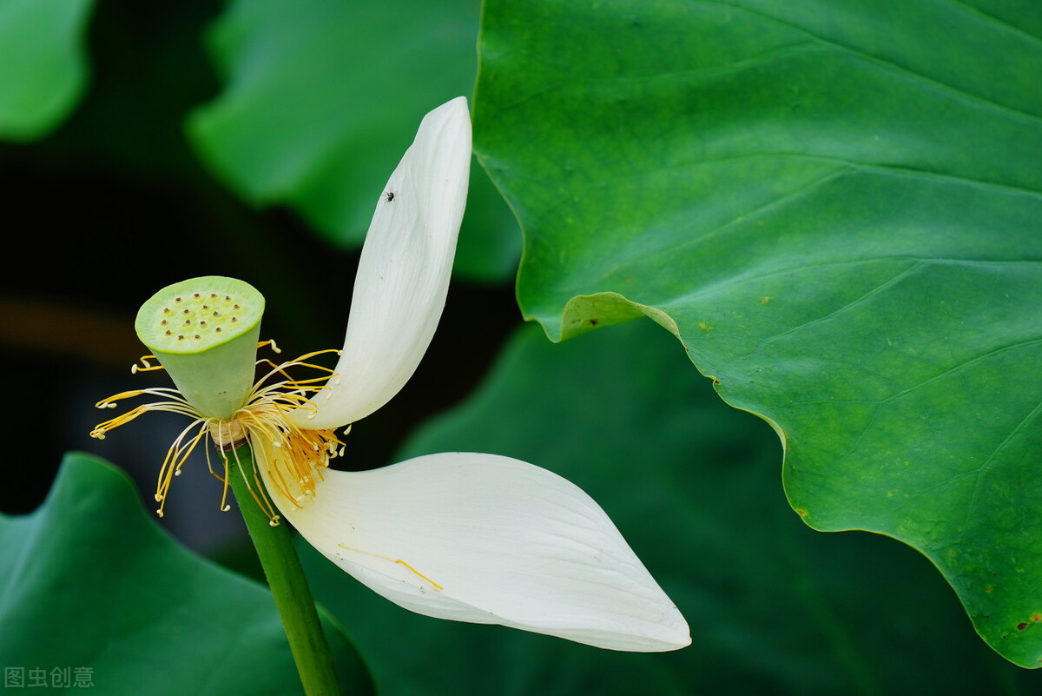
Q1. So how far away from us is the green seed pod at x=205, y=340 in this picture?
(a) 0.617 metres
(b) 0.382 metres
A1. (b)

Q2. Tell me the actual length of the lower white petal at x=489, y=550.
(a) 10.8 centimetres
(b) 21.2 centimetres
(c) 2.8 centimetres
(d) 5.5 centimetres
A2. (a)

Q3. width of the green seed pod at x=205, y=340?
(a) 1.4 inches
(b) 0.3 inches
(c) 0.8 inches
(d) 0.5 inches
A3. (a)

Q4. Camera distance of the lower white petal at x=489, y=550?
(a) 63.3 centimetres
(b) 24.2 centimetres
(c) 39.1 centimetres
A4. (c)

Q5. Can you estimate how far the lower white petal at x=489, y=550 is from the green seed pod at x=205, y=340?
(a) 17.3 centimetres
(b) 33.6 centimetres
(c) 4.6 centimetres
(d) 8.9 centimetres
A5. (d)

